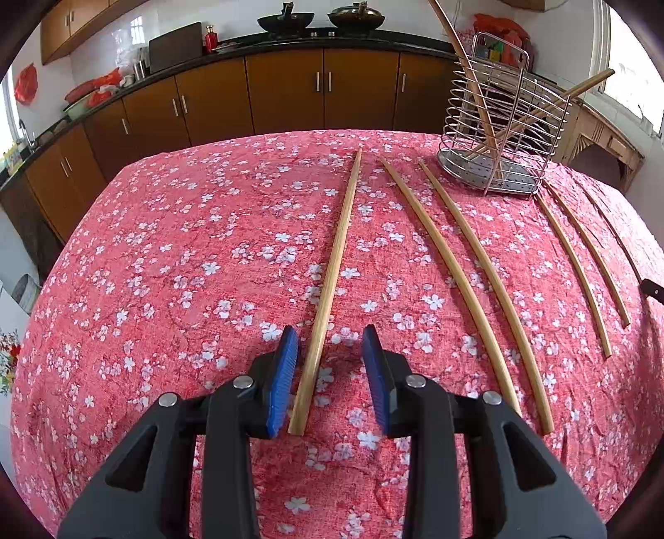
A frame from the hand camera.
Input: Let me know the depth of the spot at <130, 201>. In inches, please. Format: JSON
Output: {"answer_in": 8.4}
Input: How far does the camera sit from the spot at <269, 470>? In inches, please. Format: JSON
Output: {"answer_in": 3.3}
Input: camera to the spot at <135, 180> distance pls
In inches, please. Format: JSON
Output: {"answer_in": 9.4}
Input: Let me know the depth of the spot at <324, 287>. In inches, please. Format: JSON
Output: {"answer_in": 5.7}
